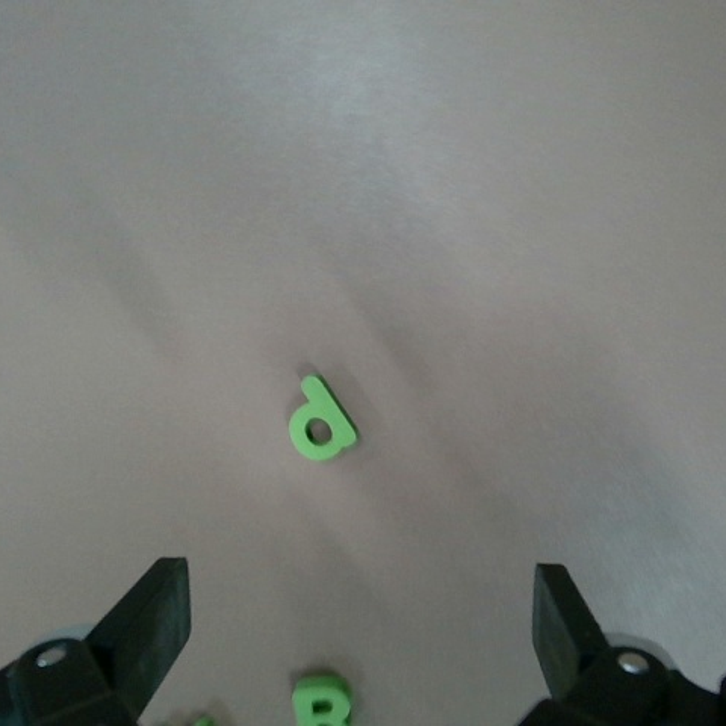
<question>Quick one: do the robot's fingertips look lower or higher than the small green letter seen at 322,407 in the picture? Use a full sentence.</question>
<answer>In the picture, the robot's fingertips appear lower than the small green letter seen at 322,407.</answer>
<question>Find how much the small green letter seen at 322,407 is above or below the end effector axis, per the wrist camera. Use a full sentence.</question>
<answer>In end-effector coordinates, the vertical delta from the gripper's pointing axis to the small green letter seen at 322,407 is 40 mm up.</answer>
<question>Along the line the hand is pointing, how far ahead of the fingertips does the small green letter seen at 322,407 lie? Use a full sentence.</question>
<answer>The forward distance from the fingertips along the tool axis to the small green letter seen at 322,407 is 79 mm.</answer>
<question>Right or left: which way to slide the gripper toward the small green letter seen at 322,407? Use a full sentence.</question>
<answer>The small green letter seen at 322,407 is positioned to the gripper's left.</answer>
